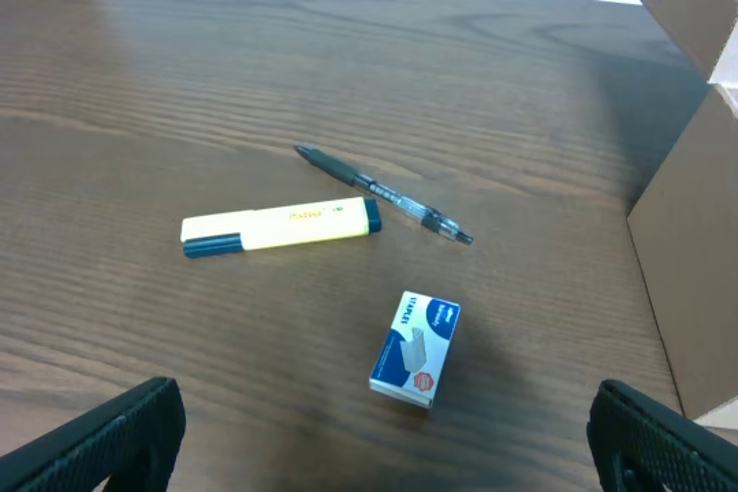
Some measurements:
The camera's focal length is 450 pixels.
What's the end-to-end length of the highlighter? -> Around 11.6 centimetres, longest side.
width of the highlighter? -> Probably around 2.2 centimetres.
